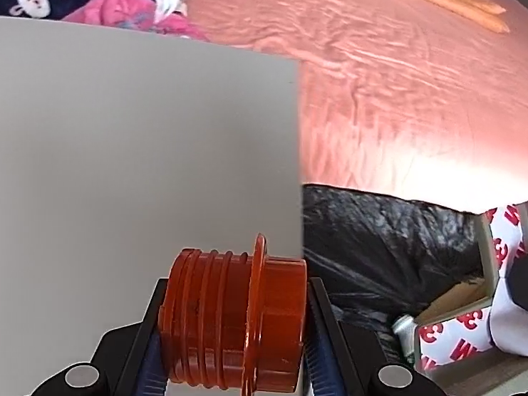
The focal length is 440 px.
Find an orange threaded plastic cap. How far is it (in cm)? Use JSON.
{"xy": [230, 322], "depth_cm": 9.1}
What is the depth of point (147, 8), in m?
0.499
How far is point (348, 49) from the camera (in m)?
1.029
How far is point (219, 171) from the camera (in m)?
0.296
